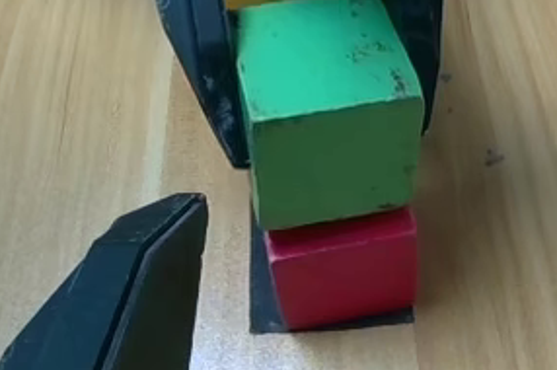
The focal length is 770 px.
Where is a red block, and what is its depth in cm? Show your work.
Position in the image: (343, 269)
Endpoints: (274, 282), (418, 257)
Span in the image = sqrt((418 - 274)^2 + (282 - 257)^2) = 146 px
Real span: about 4.0 cm
Depth = focal length * real span / span in the image = 770 * 4.0 / 146 = 21.1 cm
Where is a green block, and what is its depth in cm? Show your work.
Position in the image: (326, 74)
Endpoints: (246, 120), (422, 98)
Span in the image = sqrt((422 - 246)^2 + (120 - 98)^2) = 177 px
Real span: about 4.0 cm
Depth = focal length * real span / span in the image = 770 * 4.0 / 177 = 17.4 cm
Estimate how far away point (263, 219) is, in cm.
19.6
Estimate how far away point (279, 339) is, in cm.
22.7
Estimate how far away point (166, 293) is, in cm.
10.3
